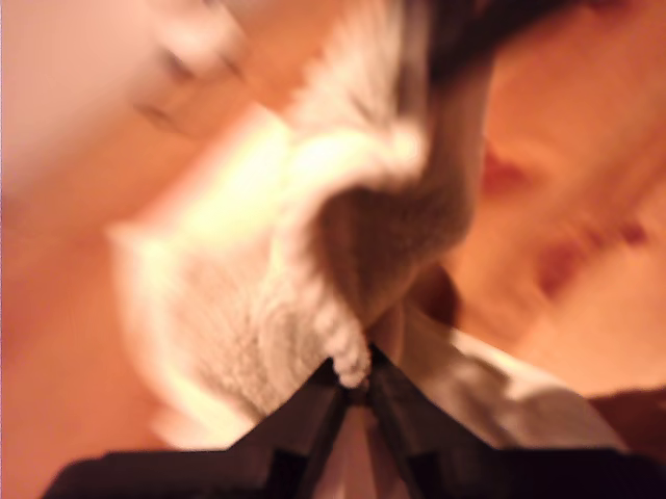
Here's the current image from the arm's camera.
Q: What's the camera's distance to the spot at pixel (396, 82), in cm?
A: 10.0 cm
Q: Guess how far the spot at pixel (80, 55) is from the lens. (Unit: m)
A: 0.501 m
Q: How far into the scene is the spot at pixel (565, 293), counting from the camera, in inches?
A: 9.9 in
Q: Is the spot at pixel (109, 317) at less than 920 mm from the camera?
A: yes
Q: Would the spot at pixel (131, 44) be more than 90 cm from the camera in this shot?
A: no
